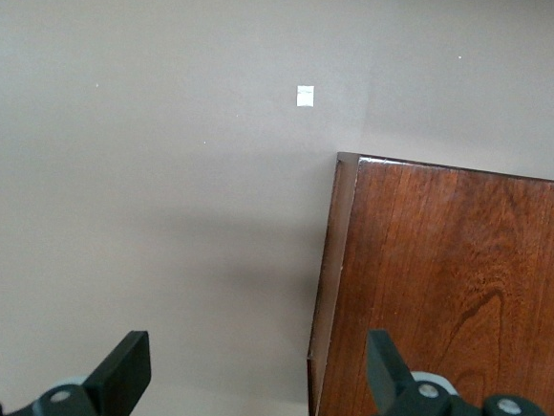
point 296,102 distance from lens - 545 mm
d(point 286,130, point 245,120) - 63 mm
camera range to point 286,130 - 552 mm
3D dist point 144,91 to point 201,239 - 240 mm
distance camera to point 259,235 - 579 mm
